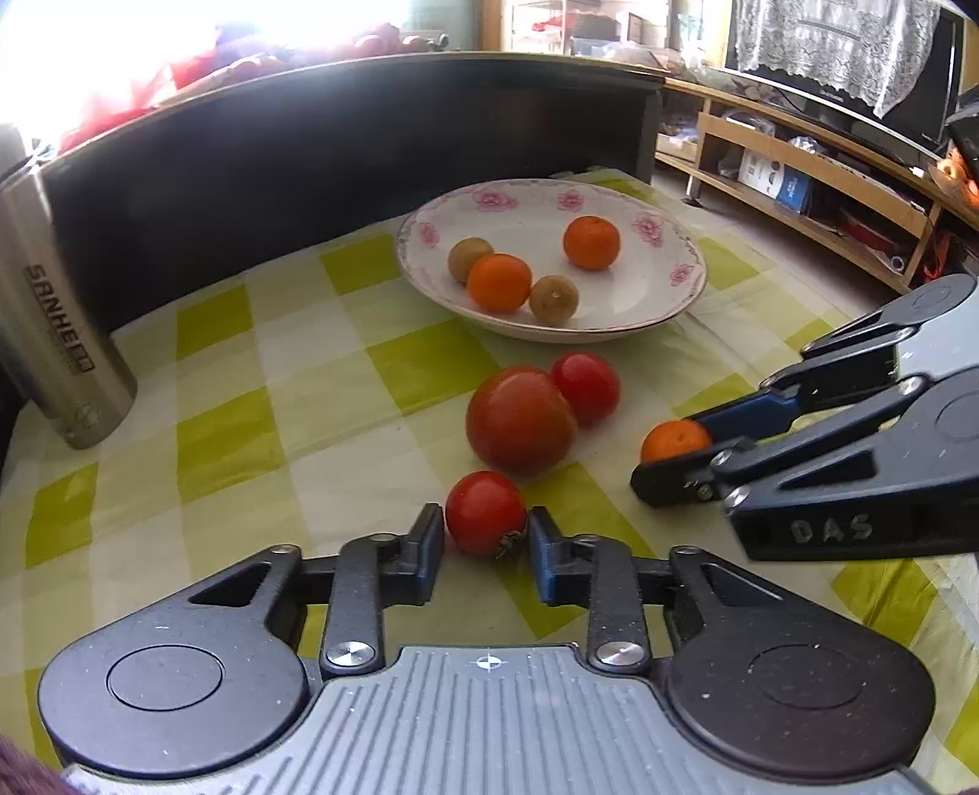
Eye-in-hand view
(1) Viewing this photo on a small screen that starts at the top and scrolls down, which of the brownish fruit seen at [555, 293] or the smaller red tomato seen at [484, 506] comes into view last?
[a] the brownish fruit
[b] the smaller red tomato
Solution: [b]
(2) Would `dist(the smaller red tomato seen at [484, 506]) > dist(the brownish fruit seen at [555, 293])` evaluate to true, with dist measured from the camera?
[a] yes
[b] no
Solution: [b]
